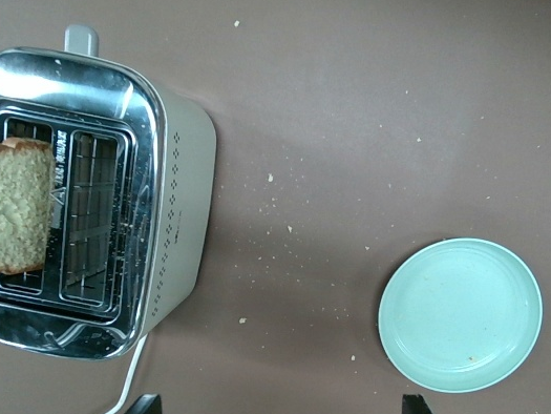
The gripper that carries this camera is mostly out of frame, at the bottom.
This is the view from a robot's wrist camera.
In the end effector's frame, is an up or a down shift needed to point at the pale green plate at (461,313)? Down.
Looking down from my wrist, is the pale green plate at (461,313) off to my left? No.
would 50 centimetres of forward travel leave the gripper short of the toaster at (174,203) No.
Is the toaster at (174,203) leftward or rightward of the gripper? Left.
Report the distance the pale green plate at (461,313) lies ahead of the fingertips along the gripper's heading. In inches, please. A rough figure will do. 14 inches.
